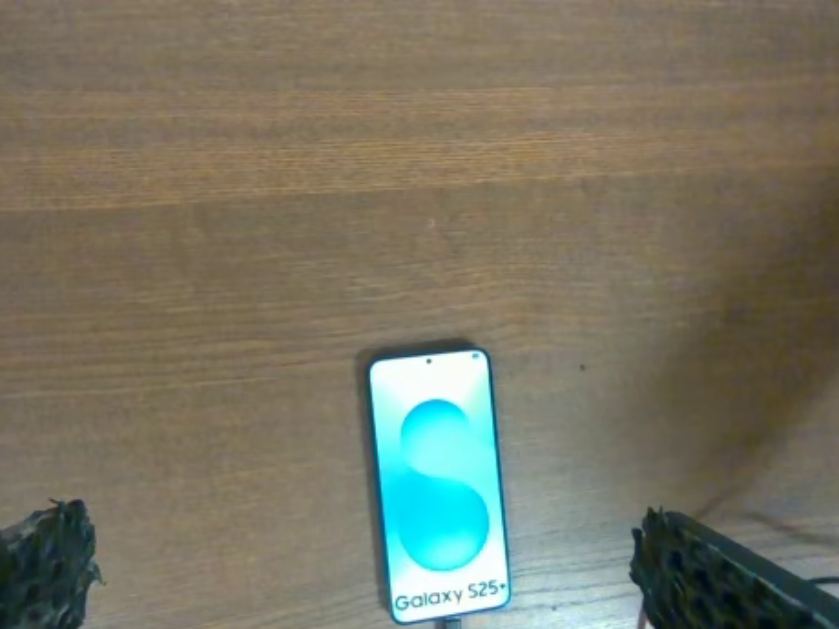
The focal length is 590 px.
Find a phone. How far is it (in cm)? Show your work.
Location: (433, 400)
Opposite edges: (427, 354), (452, 616)
Apparent size = √((452 - 427)² + (616 - 354)²) = 263 px
Physical size ≈ 15.7 cm
Distance = focal length · physical size / apparent size = 590 · 15.7 / 263 = 35.2 cm
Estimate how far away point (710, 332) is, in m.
0.397
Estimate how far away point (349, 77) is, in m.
0.359
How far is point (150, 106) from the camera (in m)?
0.339
